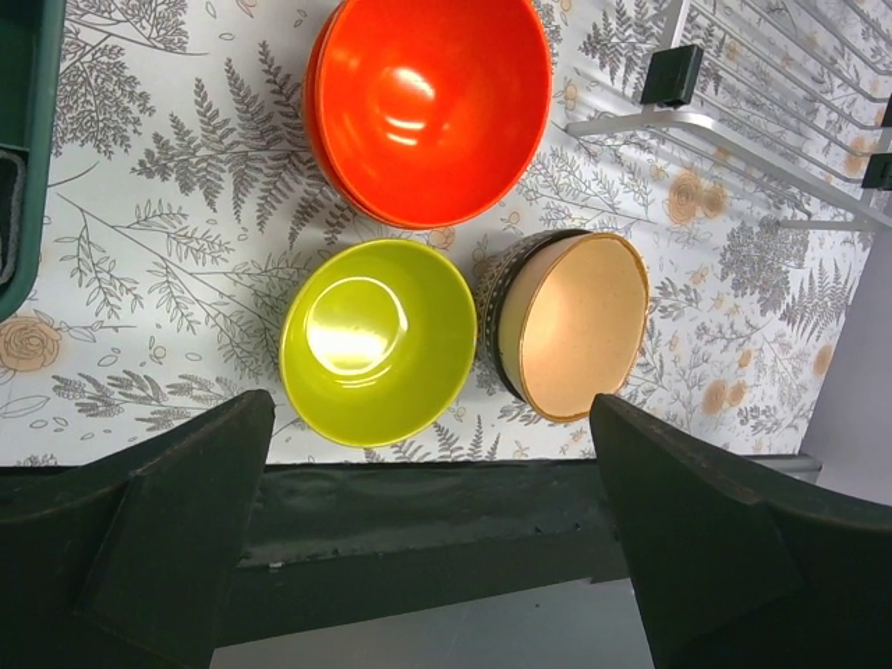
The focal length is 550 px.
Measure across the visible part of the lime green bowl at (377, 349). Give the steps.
True span ≈ 11.2 cm
Edges: (302, 418), (454, 266)
Apparent span = √((454 − 302)² + (418 − 266)²) = 215 px
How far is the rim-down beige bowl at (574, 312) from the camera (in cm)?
33.4
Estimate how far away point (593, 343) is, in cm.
36.4
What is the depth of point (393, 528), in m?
0.386
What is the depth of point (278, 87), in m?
0.275
